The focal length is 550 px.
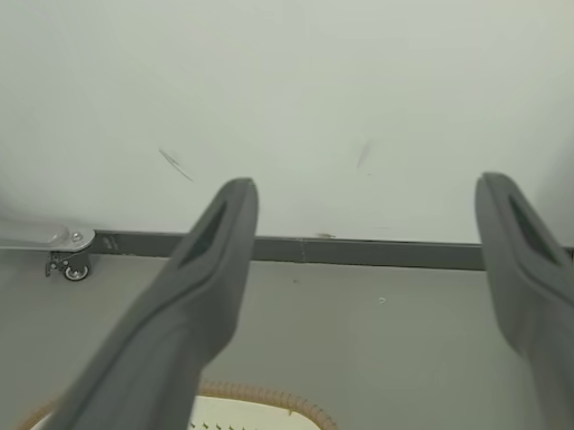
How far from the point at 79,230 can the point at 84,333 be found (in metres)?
0.157

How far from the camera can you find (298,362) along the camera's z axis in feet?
2.234

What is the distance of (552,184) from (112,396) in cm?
64.2

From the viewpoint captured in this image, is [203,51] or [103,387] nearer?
[103,387]

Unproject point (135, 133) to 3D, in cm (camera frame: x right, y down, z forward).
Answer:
(-19.6, -10.7, 73.0)

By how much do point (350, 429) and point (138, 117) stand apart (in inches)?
17.69

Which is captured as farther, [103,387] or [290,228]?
[290,228]

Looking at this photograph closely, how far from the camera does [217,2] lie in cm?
57.9

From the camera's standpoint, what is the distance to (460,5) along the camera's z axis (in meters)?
0.512

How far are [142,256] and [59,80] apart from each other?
0.297 metres

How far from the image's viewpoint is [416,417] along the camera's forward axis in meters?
0.605

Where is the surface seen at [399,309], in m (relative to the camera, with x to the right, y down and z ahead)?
(0.146, 0.121, 0.715)

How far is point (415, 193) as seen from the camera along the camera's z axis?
2.225 feet

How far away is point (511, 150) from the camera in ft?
1.978

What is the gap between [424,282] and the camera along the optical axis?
0.743 m

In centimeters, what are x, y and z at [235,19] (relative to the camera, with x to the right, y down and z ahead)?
(-5.5, -21.1, 58.6)

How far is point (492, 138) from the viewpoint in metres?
0.599

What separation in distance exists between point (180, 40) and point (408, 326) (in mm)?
440

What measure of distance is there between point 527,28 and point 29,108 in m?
0.621

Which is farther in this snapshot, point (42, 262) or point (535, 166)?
point (42, 262)

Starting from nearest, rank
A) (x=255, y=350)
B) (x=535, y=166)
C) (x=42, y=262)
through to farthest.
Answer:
(x=535, y=166) → (x=255, y=350) → (x=42, y=262)

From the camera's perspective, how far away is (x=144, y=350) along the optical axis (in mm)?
77

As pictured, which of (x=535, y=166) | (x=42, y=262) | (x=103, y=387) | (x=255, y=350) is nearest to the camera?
(x=103, y=387)
